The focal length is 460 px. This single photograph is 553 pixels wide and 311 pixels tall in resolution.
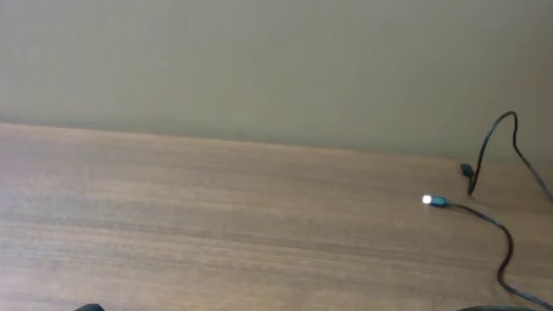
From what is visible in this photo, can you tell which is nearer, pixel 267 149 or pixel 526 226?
pixel 526 226

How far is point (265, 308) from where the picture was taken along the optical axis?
357 millimetres

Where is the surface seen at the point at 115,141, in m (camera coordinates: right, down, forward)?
(-0.211, -0.019, 0.647)

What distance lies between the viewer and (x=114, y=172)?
0.56 m

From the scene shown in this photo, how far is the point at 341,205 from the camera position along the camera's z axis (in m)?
0.49

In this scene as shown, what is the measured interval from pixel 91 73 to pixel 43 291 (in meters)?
0.36

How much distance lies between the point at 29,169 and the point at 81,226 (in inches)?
6.26

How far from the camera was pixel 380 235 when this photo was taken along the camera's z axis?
1.448 feet

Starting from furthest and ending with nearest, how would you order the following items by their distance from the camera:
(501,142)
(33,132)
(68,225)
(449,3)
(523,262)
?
(33,132) → (501,142) → (449,3) → (68,225) → (523,262)

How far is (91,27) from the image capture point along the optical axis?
637 millimetres

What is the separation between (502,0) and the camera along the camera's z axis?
0.52 meters

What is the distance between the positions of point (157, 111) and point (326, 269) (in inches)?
14.89

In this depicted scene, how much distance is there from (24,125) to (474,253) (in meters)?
0.62

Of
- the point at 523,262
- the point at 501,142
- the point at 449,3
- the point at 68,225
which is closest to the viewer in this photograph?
the point at 523,262

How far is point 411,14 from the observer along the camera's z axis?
0.55m

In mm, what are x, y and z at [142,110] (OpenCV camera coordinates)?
(-183, -63, 673)

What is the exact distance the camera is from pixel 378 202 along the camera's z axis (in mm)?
495

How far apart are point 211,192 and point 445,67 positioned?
32.6 cm

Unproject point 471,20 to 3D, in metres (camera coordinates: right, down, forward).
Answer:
(0.237, -0.164, 0.535)

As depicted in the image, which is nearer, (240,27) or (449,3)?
(449,3)

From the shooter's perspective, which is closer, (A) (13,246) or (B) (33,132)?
(A) (13,246)

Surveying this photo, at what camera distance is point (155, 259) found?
1.366 ft

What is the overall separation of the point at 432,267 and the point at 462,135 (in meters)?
0.26
